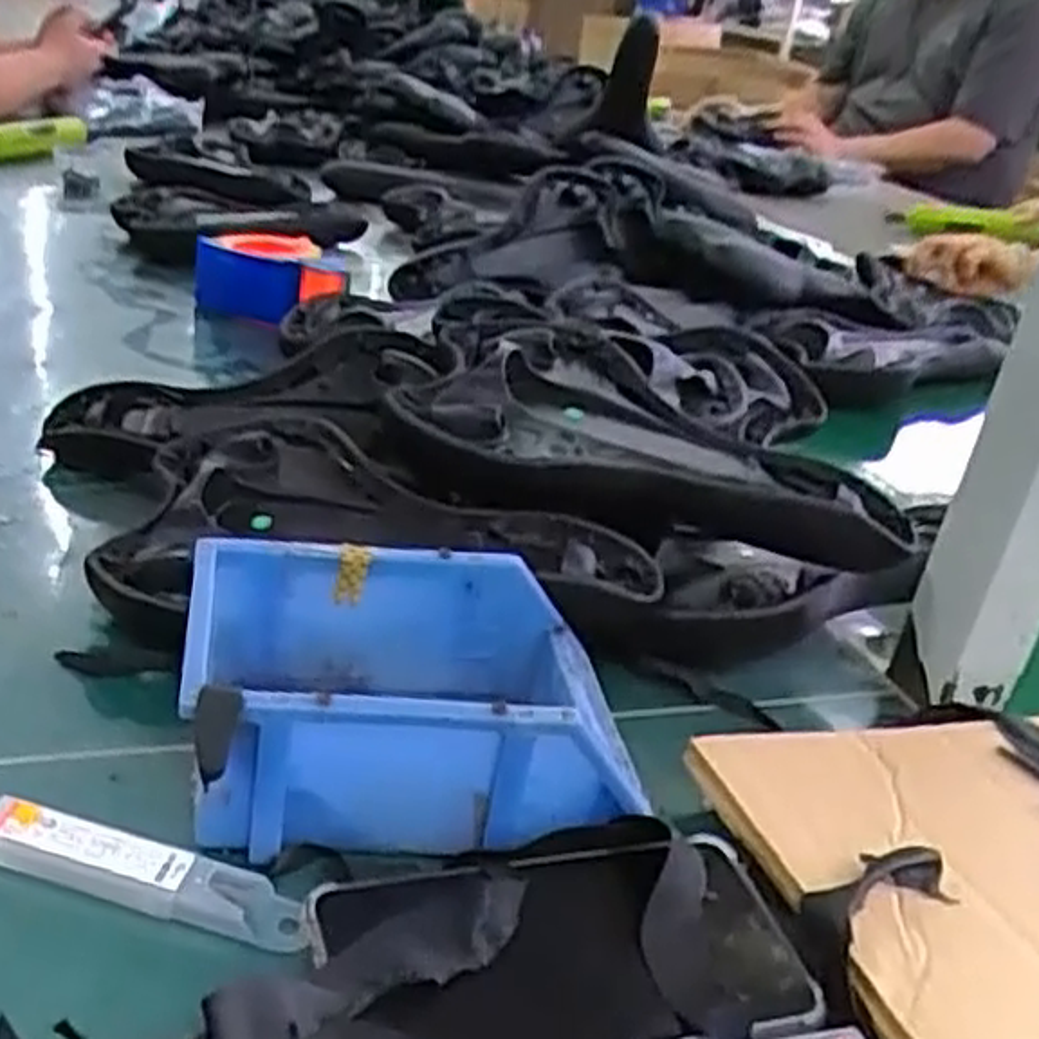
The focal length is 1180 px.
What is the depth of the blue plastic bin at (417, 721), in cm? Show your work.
Opposite edges: (179, 707), (611, 709)
True span ~ 17.3 cm
Apparent span = sqrt((611 - 179)**2 + (709 - 707)**2) = 432 px
Depth = focal length * true span / apparent span = 1180 * 17.3 / 432 = 47.3 cm
